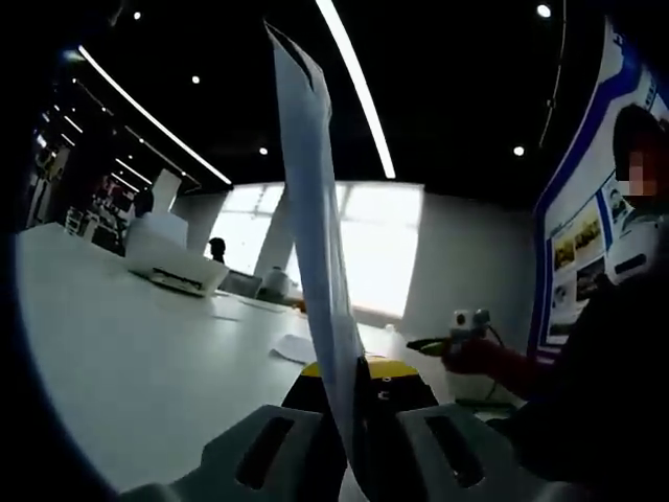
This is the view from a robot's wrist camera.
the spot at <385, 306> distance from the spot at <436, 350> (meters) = 2.1
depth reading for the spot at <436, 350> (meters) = 0.4
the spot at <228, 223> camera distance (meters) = 3.9
